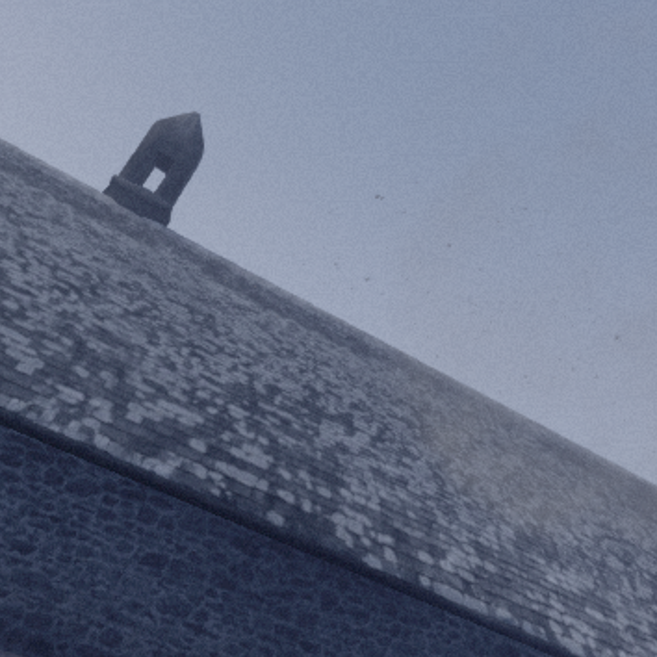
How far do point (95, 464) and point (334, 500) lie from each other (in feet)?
14.9

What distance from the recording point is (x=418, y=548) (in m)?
12.4

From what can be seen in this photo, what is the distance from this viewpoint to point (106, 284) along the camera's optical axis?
1418 centimetres

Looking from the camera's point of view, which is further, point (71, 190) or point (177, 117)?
point (177, 117)

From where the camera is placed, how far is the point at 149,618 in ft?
33.2

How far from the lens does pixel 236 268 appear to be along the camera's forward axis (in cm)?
1821

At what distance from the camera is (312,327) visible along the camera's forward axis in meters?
18.2

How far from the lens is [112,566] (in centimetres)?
1008

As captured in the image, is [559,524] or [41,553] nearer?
[41,553]

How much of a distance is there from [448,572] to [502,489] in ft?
14.2

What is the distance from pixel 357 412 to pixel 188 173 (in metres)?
9.12

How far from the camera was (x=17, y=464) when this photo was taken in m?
9.88

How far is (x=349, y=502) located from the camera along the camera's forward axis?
40.6 feet

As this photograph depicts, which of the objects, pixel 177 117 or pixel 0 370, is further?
pixel 177 117

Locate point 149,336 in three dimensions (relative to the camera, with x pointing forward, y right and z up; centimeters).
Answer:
(1341, -387, -12)

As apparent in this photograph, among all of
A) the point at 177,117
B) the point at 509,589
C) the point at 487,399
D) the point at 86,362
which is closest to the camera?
the point at 86,362

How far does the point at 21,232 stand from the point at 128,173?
4.62m

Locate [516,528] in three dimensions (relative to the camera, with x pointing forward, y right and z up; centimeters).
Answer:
(1484, 467, -482)

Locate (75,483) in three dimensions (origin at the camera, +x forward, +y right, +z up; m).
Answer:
(10.09, -4.00, -2.41)

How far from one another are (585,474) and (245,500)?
13383 millimetres

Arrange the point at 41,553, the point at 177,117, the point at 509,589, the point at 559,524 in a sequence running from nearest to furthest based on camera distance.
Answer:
1. the point at 41,553
2. the point at 509,589
3. the point at 559,524
4. the point at 177,117

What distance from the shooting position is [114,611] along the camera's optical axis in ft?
32.8

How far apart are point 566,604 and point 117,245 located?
45.5ft
